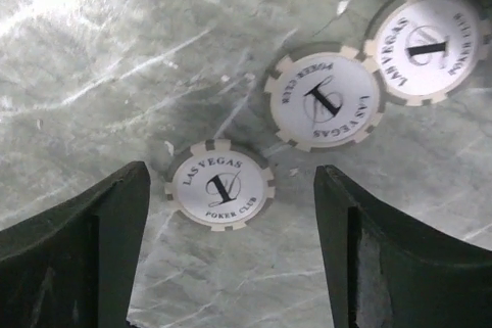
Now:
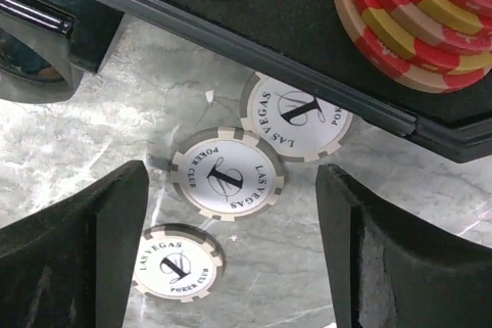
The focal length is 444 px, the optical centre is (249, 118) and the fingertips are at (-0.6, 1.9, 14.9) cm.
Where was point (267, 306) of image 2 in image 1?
[294, 253]
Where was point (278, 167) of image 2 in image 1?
[381, 103]
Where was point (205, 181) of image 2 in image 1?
[300, 99]
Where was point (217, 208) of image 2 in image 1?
[298, 133]
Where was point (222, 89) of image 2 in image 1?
[358, 3]
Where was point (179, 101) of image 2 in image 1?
[308, 3]
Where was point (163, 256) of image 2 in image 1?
[215, 174]
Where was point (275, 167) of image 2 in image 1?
[379, 101]
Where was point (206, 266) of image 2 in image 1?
[256, 195]
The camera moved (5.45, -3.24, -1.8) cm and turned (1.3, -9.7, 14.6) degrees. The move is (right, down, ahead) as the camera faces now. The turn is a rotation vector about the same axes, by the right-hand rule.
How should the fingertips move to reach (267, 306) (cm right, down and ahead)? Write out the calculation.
In image 1: (294, 253)
Lens distortion: small
Corrected for the turn = (294, 253) rotated by (-1.3, 9.7, -14.6) degrees = (408, 243)
Disparity in x = 408 − 267 = 141 px
Pixels from centre = 408 − 249 = 159 px
Depth = (focal length × move right − pixels from centre × move ahead) / disparity = (444 × 5.45 − 159 × (-1.8)) / 141 = (2419.8 − (-286.2)) / 141 = 2706 / 141 = 19.2 cm
Right of the camera = (x − centre x) × depth / focal length = (267 − 249) × 19.2 / 444 = 0.8 cm
Down from the camera = (y − centre y) × depth / focal length = (306 − 118) × 19.2 / 444 = 8.1 cm
Offset = (right, down, depth) − fingertips = (0.8, 8.1, 19.2) − (-0.6, 1.9, 14.9) = (1.4, 6.2, 4.3) cm
Is that point where the fingertips would close? no
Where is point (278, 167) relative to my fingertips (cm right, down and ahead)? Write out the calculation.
In image 1: (381, 103)
Lens distortion: small
Corrected for the turn = (381, 103) rotated by (-1.3, 9.7, -14.6) degrees = (459, 67)
Disparity in x = 459 − 278 = 181 px
Pixels from centre = 459 − 249 = 210 px
Depth = (focal length × move right − pixels from centre × move ahead) / disparity = (444 × 5.45 − 210 × (-1.8)) / 181 = (2419.8 − (-378)) / 181 = 2797.8 / 181 = 15.5 cm
Right of the camera = (x − centre x) × depth / focal length = (278 − 249) × 15.5 / 444 = 1.0 cm
Down from the camera = (y − centre y) × depth / focal length = (167 − 118) × 15.5 / 444 = 1.7 cm
Offset = (right, down, depth) − fingertips = (1.0, 1.7, 15.5) − (-0.6, 1.9, 14.9) = (1.6, -0.2, 0.6) cm
Is that point where the fingertips would close? maybe
